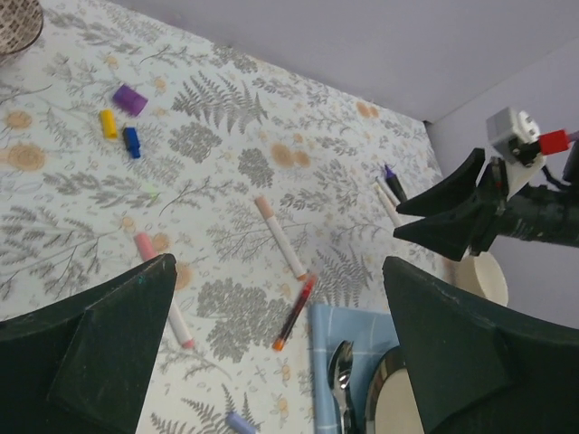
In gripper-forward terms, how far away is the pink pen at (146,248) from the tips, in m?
It's 0.12 metres.
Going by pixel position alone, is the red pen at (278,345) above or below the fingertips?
The red pen at (278,345) appears below the fingertips in the picture.
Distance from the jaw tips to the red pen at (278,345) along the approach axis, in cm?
Close to 7 centimetres.
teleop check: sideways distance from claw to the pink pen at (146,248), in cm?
Around 14 centimetres left.
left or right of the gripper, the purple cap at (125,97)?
Left.
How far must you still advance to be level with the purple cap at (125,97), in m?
About 0.27 metres.
